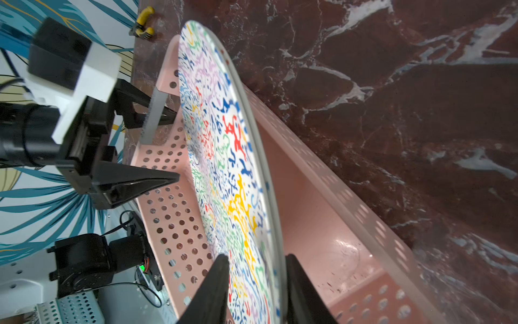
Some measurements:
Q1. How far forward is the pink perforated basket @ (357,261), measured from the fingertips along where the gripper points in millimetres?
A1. 46 millimeters

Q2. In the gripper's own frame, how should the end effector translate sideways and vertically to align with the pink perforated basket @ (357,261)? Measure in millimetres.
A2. Right by 91 millimeters; down by 61 millimeters

